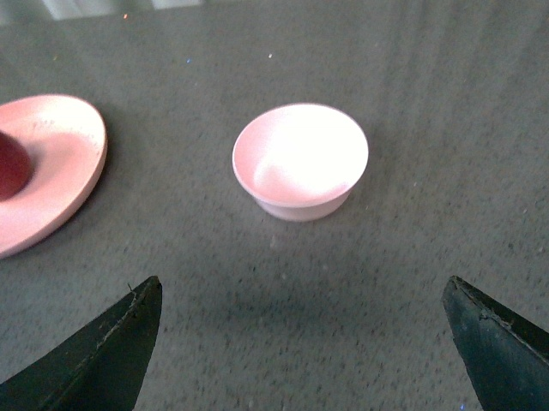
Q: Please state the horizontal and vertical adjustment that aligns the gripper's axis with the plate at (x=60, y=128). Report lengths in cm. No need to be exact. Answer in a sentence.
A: The in-plane displacement from the gripper axis to the plate at (x=60, y=128) amounts to 28 centimetres to the left and 5 centimetres down.
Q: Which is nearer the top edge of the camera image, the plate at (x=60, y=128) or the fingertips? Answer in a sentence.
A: The plate at (x=60, y=128) is closer to the top edge than the fingertips.
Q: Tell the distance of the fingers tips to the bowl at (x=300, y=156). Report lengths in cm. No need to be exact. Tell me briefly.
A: Close to 27 centimetres.
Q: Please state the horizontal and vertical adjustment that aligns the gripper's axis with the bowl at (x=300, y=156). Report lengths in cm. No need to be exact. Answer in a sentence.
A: To center the bowl at (x=300, y=156) on the tool axis, the gripper moves 2 centimetres to the right and 6 centimetres down.
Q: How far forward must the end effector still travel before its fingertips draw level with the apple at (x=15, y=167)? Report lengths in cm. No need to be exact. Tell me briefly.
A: About 25 centimetres, forward only.
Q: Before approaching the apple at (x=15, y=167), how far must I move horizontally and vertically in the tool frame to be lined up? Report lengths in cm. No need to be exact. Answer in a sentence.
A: Shift 28 centimetres to the left and 7 centimetres down.
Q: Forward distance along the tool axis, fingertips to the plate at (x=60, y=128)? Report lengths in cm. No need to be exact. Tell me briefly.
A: 34 centimetres ahead.
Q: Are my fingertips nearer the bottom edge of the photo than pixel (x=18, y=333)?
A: No.
